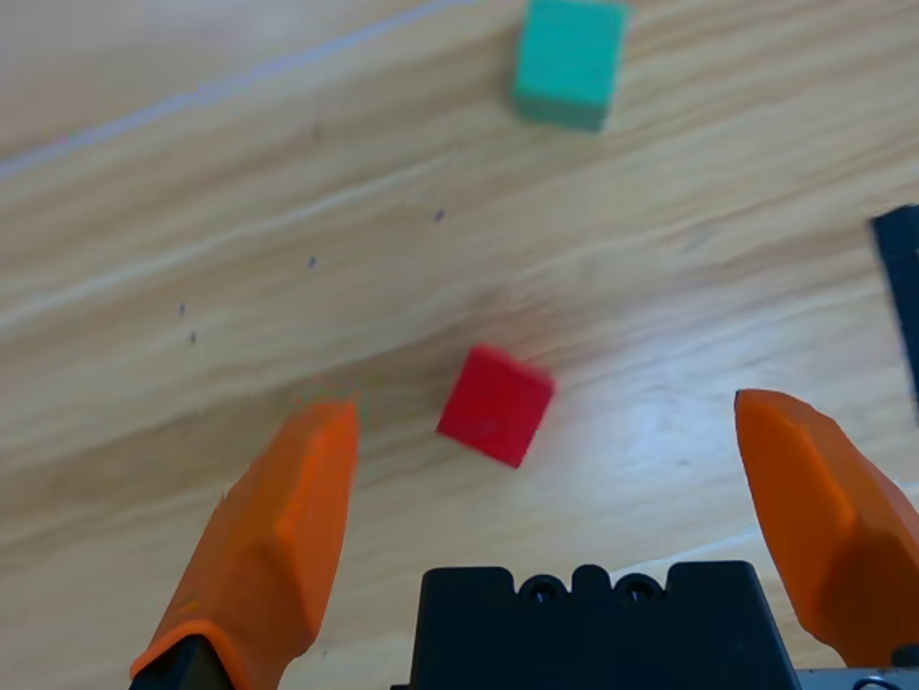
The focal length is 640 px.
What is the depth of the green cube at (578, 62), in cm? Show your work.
True size: about 4.1 cm
Edge pixels: (516, 51), (617, 69)
Size in the image = sqrt((617 - 516)^2 + (69 - 51)^2) = 103 px
Distance from the camera = focal length * true size / size in the image = 640 * 4.1 / 103 = 25.5 cm
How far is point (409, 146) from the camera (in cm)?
30.0
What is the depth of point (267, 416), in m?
0.32
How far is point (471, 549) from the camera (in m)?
0.32
